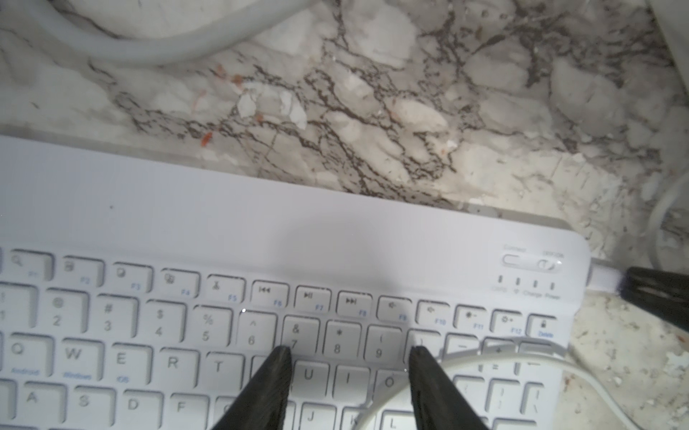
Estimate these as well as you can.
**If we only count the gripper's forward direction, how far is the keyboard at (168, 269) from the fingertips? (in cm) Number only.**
0.8

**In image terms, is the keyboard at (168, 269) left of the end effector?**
Yes

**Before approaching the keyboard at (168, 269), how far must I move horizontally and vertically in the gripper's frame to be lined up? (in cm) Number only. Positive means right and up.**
-6.5, 3.3

